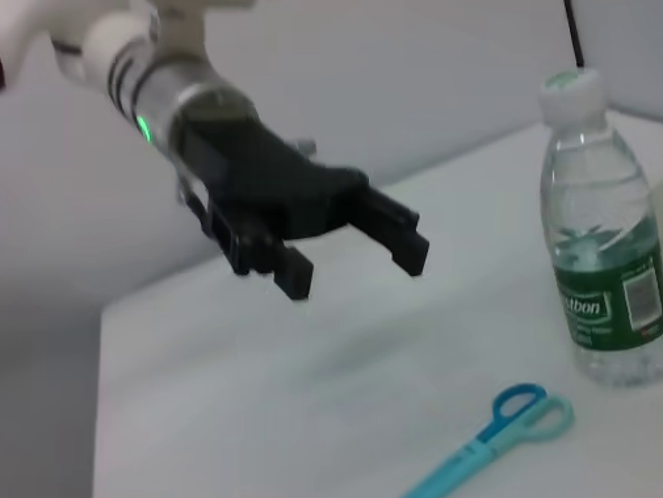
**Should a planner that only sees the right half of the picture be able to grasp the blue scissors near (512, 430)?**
Yes.

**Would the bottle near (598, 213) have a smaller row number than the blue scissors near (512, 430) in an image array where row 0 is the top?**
Yes.

